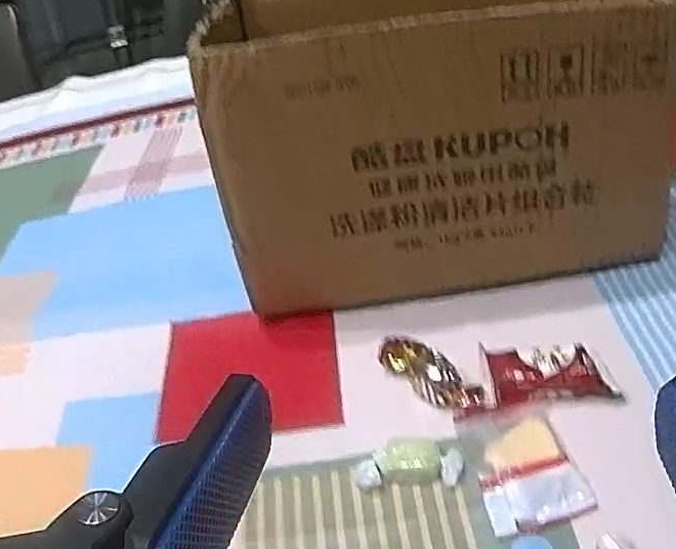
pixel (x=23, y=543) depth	8 cm
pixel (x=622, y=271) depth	32 cm
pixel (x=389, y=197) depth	29 cm
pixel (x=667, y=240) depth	33 cm
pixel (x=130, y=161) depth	53 cm
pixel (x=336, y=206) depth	29 cm
